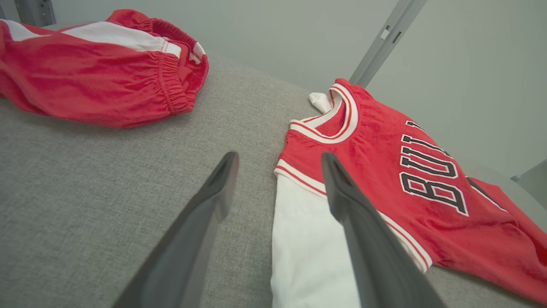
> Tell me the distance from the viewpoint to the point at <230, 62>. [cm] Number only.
35.1
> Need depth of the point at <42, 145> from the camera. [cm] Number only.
14.0
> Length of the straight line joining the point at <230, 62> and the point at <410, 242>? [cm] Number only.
34.4
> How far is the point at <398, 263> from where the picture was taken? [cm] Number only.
5.8
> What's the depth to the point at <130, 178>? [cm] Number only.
14.7
